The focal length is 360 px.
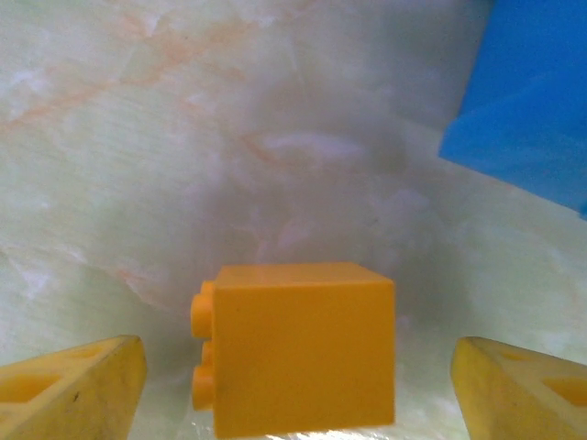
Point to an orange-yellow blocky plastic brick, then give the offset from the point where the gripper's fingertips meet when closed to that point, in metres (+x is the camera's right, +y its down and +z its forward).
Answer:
(304, 348), offset (0.001, -0.003, -0.022)

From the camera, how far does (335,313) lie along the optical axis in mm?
74

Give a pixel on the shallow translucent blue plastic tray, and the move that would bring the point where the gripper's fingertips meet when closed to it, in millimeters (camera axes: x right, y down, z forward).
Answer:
[532,101], offset (39, -50, -36)

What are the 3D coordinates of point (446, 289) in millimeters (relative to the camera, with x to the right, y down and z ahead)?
(48, 22, 112)

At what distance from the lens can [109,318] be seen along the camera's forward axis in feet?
0.324

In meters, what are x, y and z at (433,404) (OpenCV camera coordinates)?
(0.044, 0.058, 0.112)

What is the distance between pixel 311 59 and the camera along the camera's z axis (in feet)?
0.345

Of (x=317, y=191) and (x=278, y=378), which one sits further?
(x=317, y=191)

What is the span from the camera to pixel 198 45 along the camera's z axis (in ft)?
0.331

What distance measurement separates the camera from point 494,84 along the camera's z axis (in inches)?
3.77

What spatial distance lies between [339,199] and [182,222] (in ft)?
0.150

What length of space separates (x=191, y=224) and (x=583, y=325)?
13.1 centimetres

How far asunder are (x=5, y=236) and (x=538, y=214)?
0.158m

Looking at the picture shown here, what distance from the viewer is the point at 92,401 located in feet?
0.231

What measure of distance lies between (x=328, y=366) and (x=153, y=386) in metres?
0.056

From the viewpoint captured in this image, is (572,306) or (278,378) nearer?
(278,378)

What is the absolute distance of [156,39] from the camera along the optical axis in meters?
0.099

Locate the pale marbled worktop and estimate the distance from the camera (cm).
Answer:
(184, 137), 10.1 cm

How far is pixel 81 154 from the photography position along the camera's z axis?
0.319 ft
